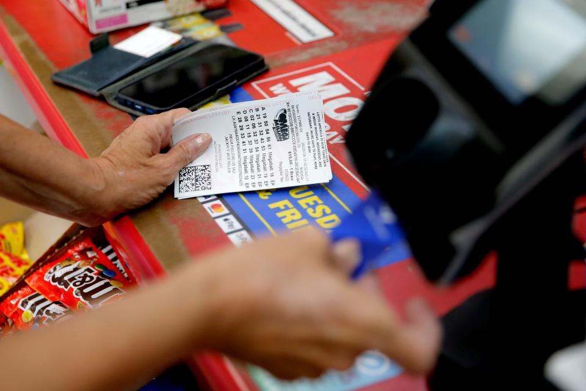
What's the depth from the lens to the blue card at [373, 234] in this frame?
It's 637 millimeters away.

